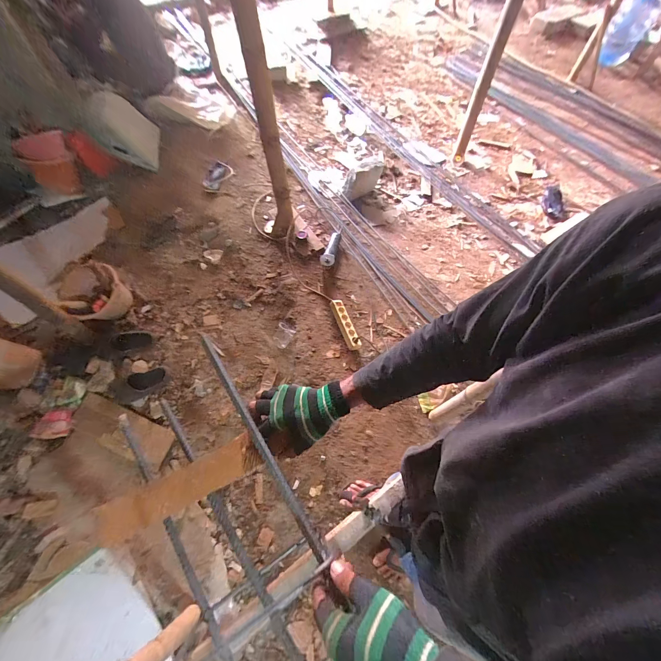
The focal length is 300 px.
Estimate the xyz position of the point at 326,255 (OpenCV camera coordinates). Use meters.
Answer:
(-0.021, -0.382, 1.561)

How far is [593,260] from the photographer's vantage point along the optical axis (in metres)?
0.22

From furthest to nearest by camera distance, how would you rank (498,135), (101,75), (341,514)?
1. (498,135)
2. (101,75)
3. (341,514)

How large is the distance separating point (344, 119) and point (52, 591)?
107.49 inches

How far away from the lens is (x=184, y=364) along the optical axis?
4.661ft

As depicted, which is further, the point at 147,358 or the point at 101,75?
the point at 101,75

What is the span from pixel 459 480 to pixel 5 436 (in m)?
1.89

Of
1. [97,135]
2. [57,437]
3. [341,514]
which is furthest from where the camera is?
[97,135]

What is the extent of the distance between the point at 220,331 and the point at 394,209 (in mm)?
1225

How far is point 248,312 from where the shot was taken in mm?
1515

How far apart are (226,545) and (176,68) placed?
288.9cm

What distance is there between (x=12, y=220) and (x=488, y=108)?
3.02m

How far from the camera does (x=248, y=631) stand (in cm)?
106.4

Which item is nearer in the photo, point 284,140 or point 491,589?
point 491,589

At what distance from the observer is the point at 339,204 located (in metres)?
1.81

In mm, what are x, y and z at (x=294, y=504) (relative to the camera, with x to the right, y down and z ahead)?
(-143, 688, 1206)

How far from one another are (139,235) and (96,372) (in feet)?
2.52

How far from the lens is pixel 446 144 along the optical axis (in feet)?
6.94

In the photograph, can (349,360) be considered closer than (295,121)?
Yes

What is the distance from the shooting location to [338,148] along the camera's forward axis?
2.00 m

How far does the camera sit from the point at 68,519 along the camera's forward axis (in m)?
1.19

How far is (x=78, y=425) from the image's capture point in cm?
133.8

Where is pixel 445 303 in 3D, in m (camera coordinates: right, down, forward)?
(0.574, -0.134, 1.521)
